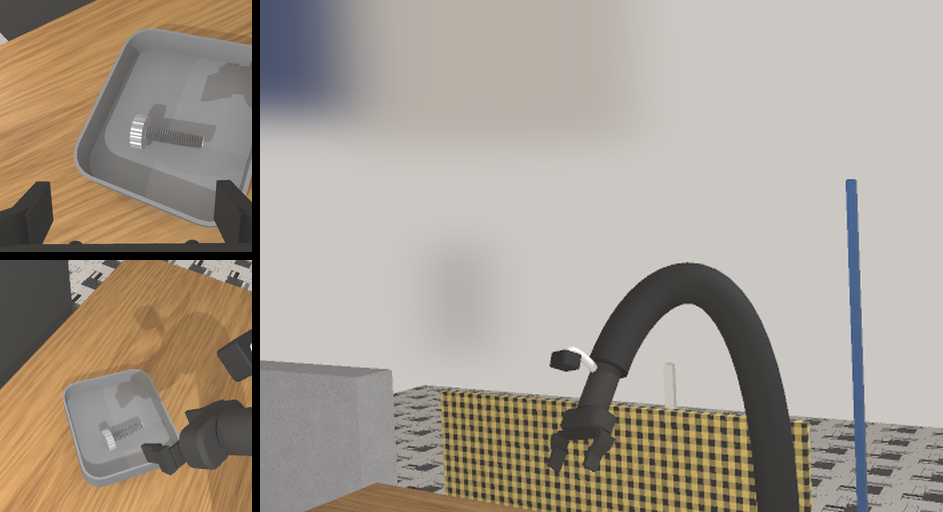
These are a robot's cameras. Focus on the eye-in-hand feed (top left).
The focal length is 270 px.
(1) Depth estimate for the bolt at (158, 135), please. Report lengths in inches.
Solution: 11.5 inches
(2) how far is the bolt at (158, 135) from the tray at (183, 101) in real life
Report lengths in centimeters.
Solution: 6.2 centimeters
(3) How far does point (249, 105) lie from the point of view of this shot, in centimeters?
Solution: 30.4 centimeters
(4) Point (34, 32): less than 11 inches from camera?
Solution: no
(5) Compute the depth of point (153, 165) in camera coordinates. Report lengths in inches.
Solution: 12.0 inches
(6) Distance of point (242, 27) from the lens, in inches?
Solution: 13.7 inches
